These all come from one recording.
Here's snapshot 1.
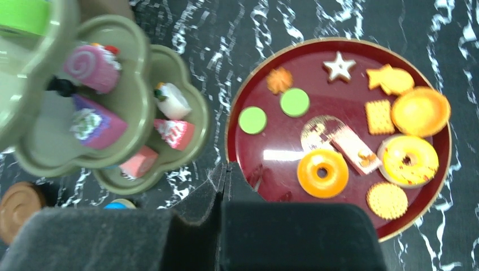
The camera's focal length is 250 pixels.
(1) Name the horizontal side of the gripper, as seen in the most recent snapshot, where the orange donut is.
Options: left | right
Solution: right
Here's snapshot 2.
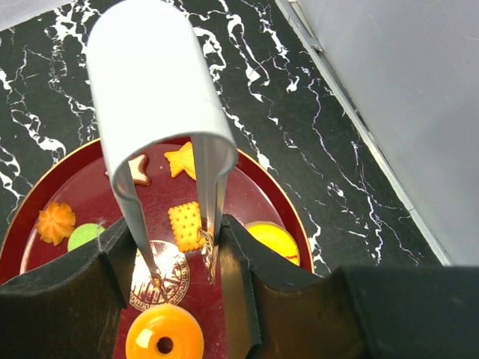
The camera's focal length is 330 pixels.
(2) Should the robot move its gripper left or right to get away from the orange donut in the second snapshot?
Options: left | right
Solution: right
